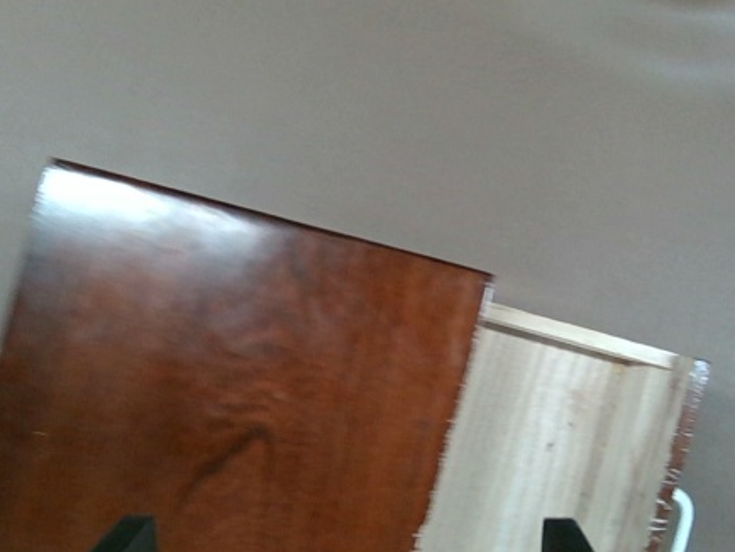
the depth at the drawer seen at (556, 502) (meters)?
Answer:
0.425 meters.
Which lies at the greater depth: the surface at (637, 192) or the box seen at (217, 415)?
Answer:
The surface at (637, 192).
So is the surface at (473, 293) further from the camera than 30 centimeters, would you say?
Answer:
Yes.
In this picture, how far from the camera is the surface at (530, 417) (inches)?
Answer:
17.0 inches.
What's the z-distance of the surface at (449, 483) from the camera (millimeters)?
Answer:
431 millimeters.
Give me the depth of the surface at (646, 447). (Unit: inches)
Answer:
15.1 inches.
